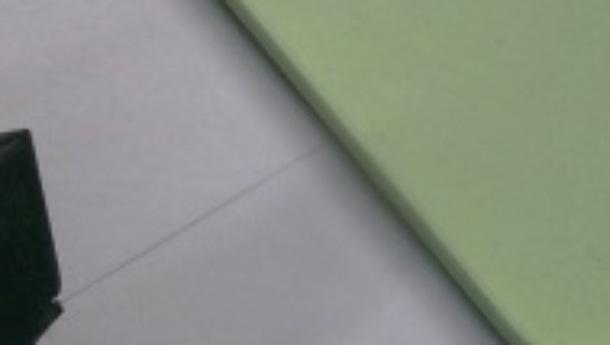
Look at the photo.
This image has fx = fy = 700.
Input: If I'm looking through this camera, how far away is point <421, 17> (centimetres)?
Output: Maybe 24.0cm.
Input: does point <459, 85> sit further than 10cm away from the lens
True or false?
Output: true
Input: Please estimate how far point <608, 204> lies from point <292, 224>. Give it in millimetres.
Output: roughly 104mm
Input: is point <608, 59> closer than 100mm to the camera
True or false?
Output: false
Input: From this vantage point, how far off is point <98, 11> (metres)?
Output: Its depth is about 0.218m.
